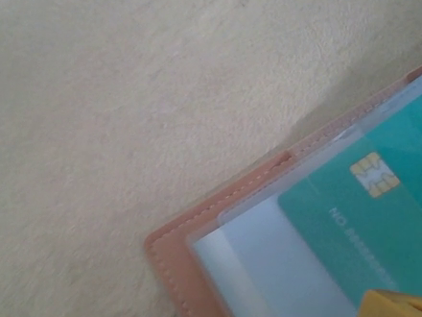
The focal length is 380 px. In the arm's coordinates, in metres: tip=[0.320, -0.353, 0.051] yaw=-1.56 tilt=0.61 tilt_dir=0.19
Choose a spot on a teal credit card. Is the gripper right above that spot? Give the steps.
Teal credit card: at (399, 219)
Spot straight below the gripper: (179, 289)
Offset right in the image: about 0.066 m
Offset up in the image: about 0.022 m
Image right, in the arm's axes = (cos(yaw), sin(yaw)) = (cos(-1.56), sin(-1.56)) = (0.011, -1.000)
Image up, in the arm's axes = (-sin(yaw), cos(yaw)) = (1.000, 0.011)
Move = offset right * image right + offset up * image up = 0.066 * (0.011, -1.000) + 0.022 * (1.000, 0.011) = (0.023, -0.066) m
Goal = tip + move = (0.320, -0.353) + (0.023, -0.066) = (0.343, -0.419) m
Length of the move = sqrt(0.023^2 + (-0.066)^2) = 0.070 m
Lined up (within 0.02 m)? 0.070 >= 0.02, so no
